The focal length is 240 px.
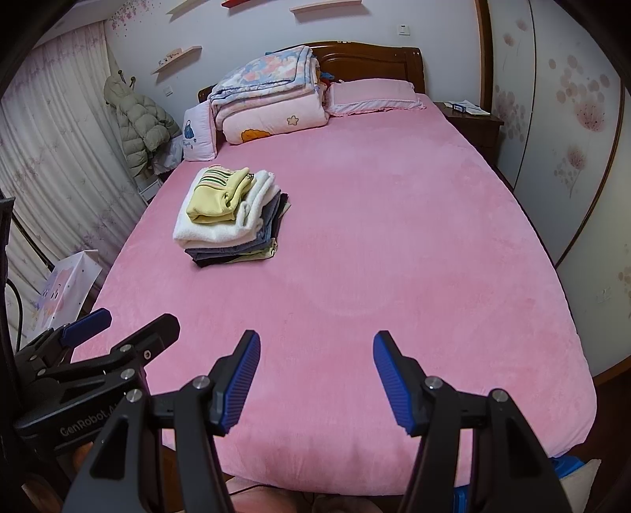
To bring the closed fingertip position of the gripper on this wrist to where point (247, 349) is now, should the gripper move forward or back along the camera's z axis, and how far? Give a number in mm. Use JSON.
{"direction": "back", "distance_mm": 23}

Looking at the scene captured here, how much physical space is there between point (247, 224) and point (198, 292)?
246mm

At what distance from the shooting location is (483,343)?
1.272 feet

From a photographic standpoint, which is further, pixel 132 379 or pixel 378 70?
pixel 378 70

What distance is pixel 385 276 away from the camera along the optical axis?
1.772 ft

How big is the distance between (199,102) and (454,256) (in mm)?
2126

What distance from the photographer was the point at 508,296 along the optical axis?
429 mm

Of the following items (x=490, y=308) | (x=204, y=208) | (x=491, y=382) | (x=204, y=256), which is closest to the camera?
(x=491, y=382)

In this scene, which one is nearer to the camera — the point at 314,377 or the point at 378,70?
the point at 314,377

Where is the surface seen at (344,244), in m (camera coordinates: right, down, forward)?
(0.073, -0.071, 0.628)

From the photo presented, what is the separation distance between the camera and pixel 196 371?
47.8 cm

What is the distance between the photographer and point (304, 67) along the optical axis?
95.7 centimetres

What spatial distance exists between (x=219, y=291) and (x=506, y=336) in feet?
2.33

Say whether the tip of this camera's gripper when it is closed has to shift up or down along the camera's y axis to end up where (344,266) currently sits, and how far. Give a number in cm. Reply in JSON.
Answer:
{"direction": "up", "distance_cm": 5.0}

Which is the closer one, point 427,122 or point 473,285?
point 473,285

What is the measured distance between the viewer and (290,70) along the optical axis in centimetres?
95.4

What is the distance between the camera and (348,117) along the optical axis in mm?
1243

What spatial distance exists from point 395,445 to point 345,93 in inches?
69.36

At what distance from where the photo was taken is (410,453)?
302 millimetres

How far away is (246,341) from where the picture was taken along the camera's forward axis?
0.11 metres

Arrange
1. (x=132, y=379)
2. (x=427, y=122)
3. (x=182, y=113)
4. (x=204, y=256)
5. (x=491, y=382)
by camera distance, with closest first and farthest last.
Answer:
(x=132, y=379) < (x=491, y=382) < (x=204, y=256) < (x=427, y=122) < (x=182, y=113)

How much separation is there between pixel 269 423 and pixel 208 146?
1.45 meters

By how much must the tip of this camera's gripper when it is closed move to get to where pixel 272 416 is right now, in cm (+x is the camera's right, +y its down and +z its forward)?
(-8.4, 23.5, 26.1)

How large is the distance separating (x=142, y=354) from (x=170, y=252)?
2.716 ft

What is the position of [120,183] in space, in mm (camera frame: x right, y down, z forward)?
(-1686, -757, 1465)

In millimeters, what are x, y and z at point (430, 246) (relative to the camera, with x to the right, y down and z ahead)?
(291, -63, 566)

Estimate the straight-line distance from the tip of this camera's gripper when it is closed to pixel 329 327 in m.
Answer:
0.37
